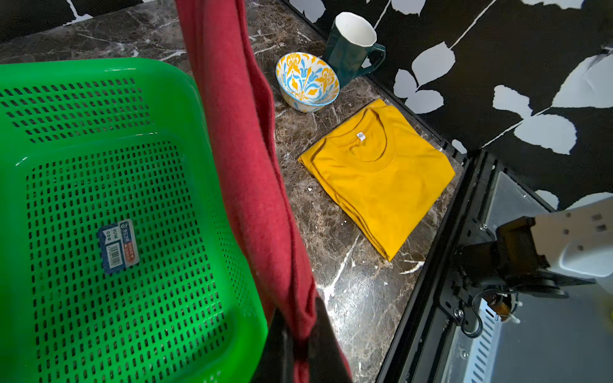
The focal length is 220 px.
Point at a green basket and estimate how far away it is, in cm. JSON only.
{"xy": [107, 157], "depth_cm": 29.5}
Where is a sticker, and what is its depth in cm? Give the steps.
Location: (116, 236)
Edge pixels: (114, 224), (122, 269)
Apparent size = √((122 − 114)² + (269 − 224)²) = 46 px
True size ≈ 5.4 cm
Depth = focal length × true size / apparent size = 220 × 5.4 / 46 = 25.8 cm
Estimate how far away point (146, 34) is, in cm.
39.8
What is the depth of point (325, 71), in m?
0.42
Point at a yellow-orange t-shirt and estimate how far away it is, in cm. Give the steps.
Location: (377, 168)
Edge pixels: (342, 124), (423, 216)
Apparent size = √((423 − 342)² + (216 − 124)²) = 123 px
True size ≈ 22.8 cm
Depth = focal length × true size / apparent size = 220 × 22.8 / 123 = 40.8 cm
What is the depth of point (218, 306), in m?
0.27
